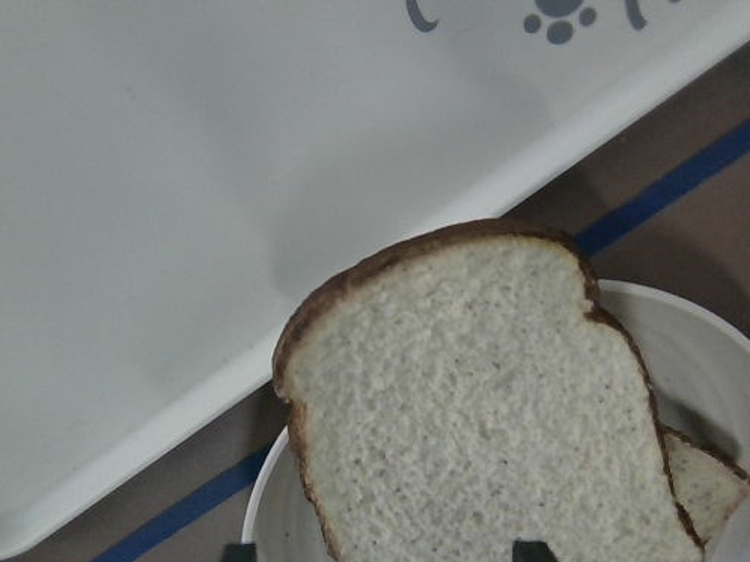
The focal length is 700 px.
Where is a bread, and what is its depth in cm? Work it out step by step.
Pixel: (467, 394)
Edges: (303, 482), (646, 377)
Size in pixels = sqrt((646 - 303)^2 + (482 - 377)^2) = 359 px
Actual size: about 10.0 cm
Depth = focal length * actual size / size in pixels = 700 * 10.0 / 359 = 19.5 cm
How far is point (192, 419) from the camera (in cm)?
23.4
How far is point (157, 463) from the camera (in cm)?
24.8
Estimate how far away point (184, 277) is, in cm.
22.0
